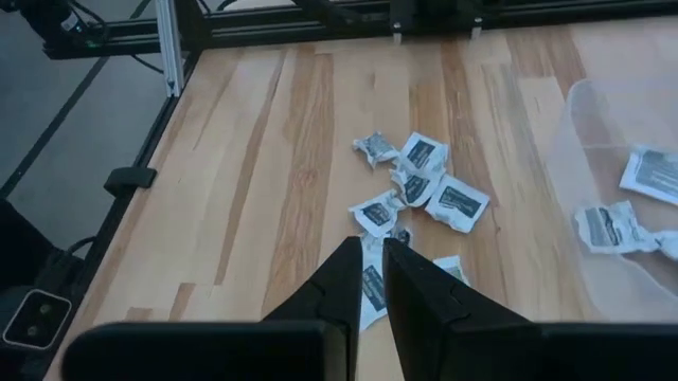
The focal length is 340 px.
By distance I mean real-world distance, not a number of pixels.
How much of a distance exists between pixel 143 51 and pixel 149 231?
1.202 ft

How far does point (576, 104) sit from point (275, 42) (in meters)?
0.418

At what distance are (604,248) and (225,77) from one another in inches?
19.59

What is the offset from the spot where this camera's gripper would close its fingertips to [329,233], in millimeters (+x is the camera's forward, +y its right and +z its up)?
(232, -19, -23)

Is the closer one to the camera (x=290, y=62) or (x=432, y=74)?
(x=432, y=74)

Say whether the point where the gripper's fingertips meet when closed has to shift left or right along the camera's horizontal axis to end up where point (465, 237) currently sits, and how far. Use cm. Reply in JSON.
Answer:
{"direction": "right", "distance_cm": 10.8}

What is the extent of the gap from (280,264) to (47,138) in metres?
2.112

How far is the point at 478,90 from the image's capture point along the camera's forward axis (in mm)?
422

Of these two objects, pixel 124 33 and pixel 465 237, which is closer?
pixel 465 237

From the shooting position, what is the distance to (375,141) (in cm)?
38.5

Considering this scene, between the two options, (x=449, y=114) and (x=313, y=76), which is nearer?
(x=449, y=114)

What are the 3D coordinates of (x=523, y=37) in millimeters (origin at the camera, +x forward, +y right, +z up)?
(465, 253, 210)

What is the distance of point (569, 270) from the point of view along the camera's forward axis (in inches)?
11.43

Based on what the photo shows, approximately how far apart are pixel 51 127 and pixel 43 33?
167.6 cm

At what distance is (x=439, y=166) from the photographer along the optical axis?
1.184 ft

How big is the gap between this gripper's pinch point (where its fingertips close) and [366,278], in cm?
20.2

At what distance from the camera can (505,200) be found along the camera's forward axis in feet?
1.100

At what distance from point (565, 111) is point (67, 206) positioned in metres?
1.852

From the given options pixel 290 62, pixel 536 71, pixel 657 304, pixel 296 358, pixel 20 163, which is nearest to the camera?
pixel 296 358

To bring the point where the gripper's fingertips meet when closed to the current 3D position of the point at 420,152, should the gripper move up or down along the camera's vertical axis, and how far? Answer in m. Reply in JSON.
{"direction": "up", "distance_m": 0.060}

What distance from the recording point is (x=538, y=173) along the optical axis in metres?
0.347

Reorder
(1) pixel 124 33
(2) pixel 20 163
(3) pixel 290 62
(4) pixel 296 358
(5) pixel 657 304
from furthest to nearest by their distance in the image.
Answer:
1. (2) pixel 20 163
2. (1) pixel 124 33
3. (3) pixel 290 62
4. (5) pixel 657 304
5. (4) pixel 296 358

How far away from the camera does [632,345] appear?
0.035 metres

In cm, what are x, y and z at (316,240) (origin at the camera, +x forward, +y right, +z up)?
(33.9, -2.2, -4.9)

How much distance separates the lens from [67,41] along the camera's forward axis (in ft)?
1.882

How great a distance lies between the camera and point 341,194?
1.196 feet

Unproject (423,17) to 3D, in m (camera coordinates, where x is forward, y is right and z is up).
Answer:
(0.479, 0.118, 0.243)
